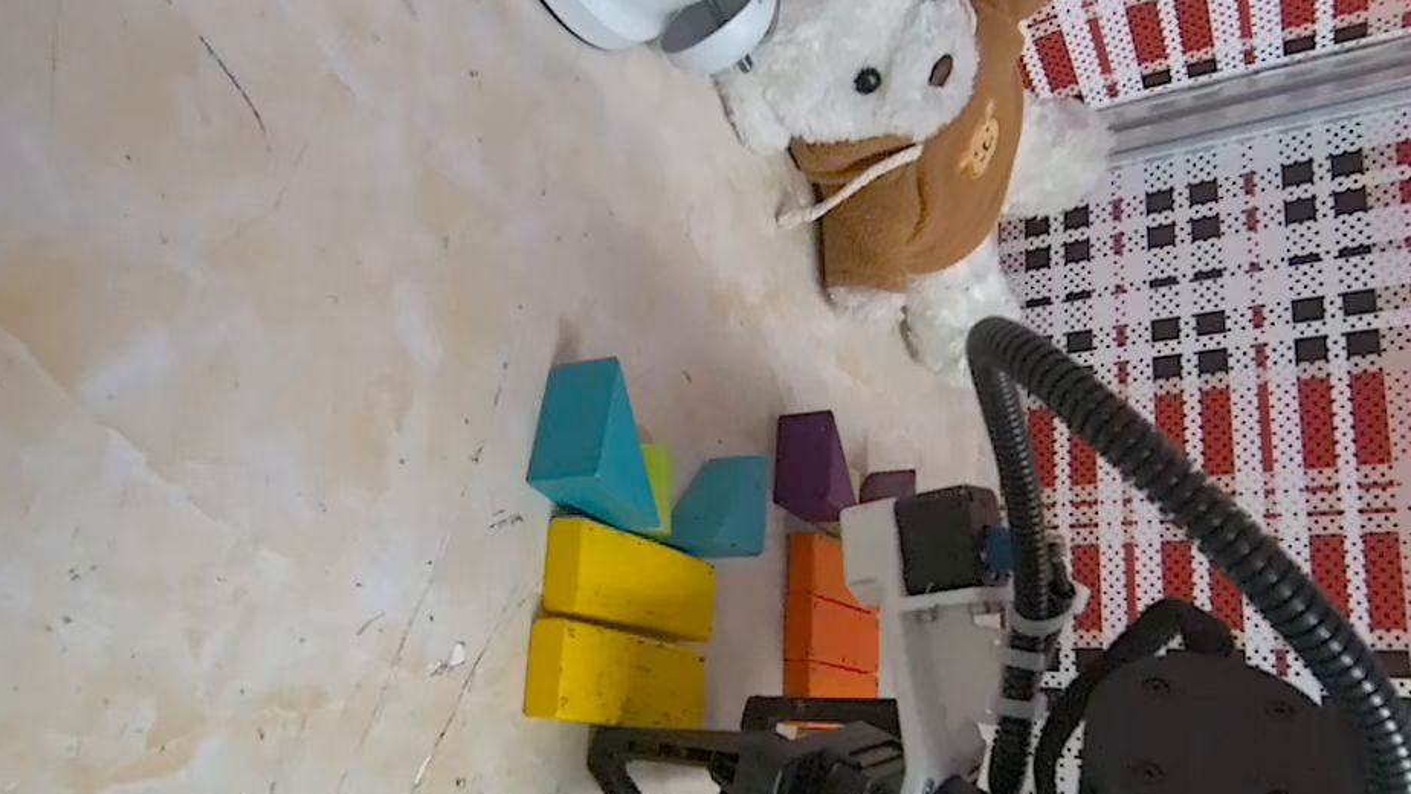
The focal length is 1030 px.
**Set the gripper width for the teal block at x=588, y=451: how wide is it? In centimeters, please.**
Roughly 3.8 centimetres.

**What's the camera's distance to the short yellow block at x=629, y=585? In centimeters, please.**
Roughly 36.5 centimetres.

